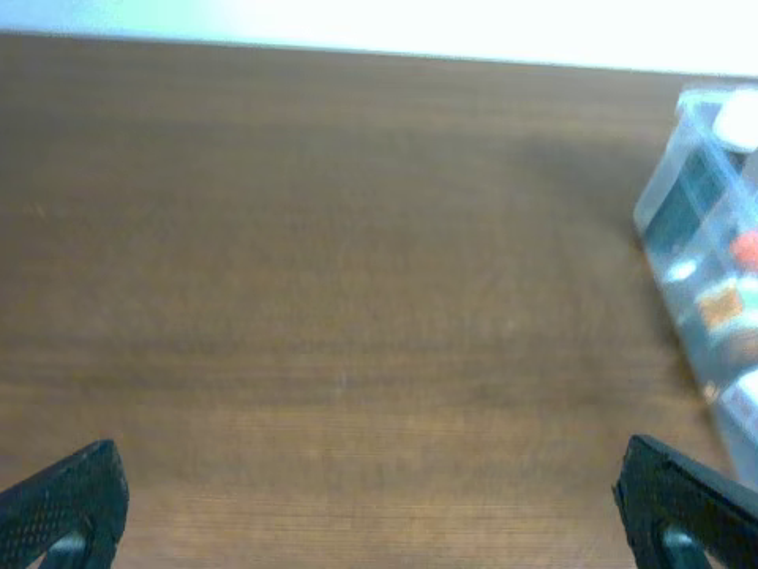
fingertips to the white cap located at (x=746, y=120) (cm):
34
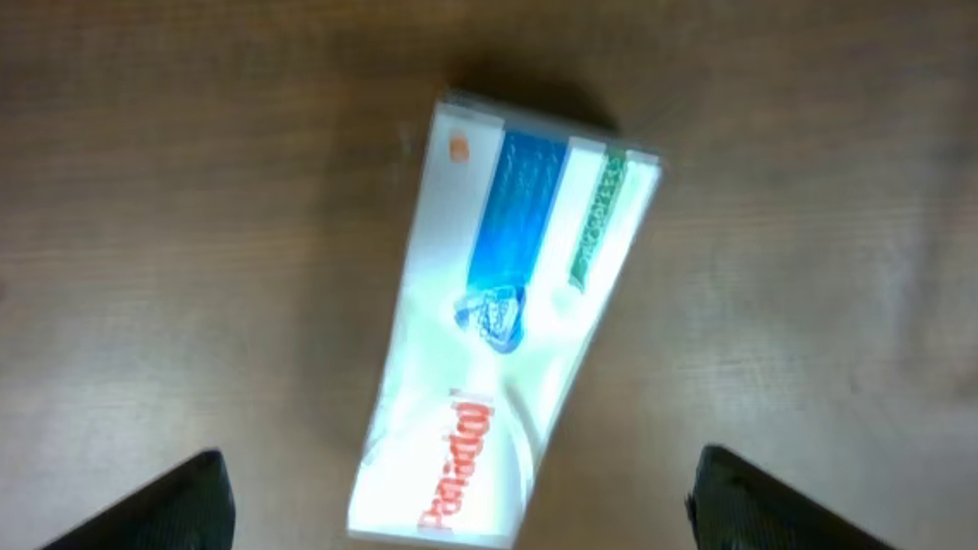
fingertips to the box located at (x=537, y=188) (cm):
6
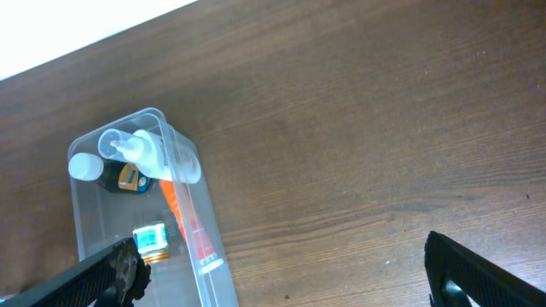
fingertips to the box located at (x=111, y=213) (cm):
37
